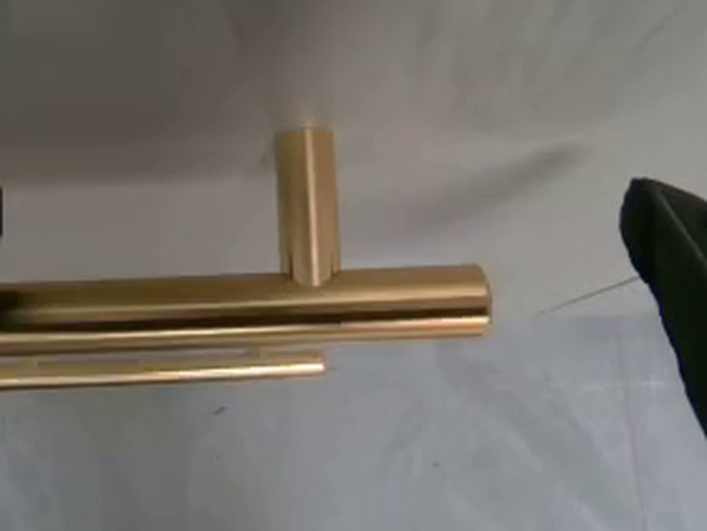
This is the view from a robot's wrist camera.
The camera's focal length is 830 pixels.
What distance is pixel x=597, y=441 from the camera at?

514 mm

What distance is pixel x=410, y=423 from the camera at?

502 mm

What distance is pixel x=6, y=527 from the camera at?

465 mm

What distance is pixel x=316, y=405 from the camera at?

495 mm

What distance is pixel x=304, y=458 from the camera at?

492 mm

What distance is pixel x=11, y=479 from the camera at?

469 mm

